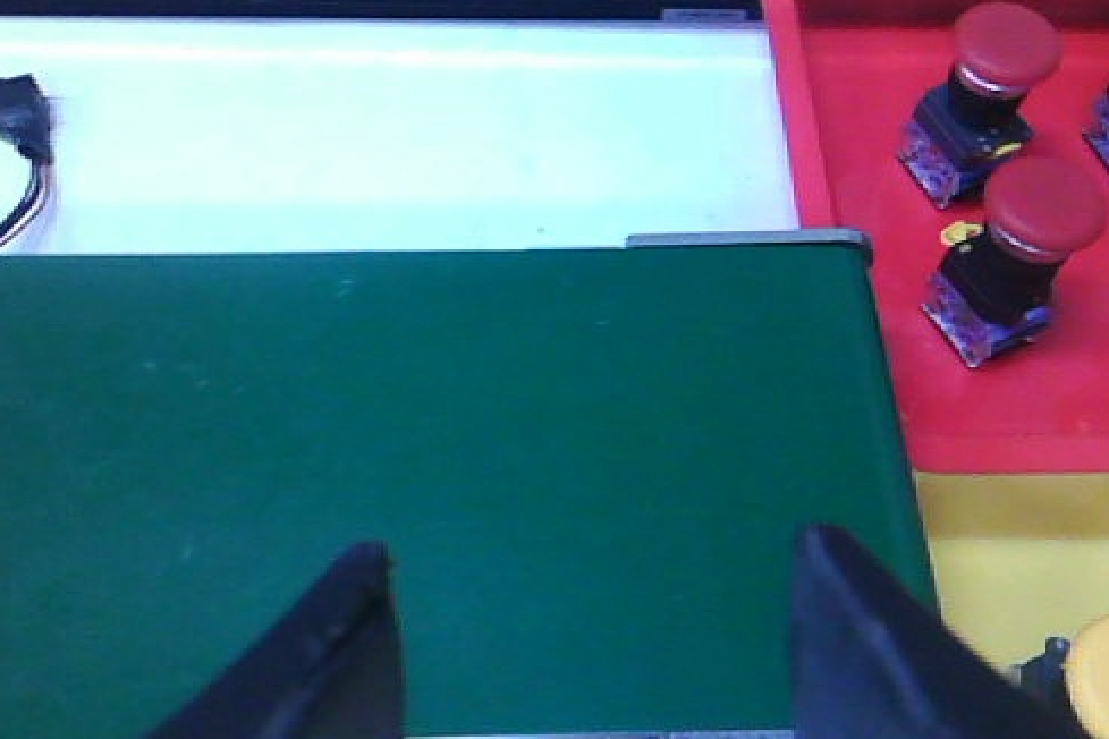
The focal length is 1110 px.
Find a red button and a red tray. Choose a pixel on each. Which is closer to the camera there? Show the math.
Red button: at (1008, 44), depth ≈ 39.0 cm
Red tray: at (860, 12), depth ≈ 49.2 cm
Compare the depths: 39.0 < 49.2
Answer: red button
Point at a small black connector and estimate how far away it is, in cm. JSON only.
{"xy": [19, 112], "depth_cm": 44.4}
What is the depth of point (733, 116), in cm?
47.4
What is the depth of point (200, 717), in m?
0.080
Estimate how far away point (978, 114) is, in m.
0.409
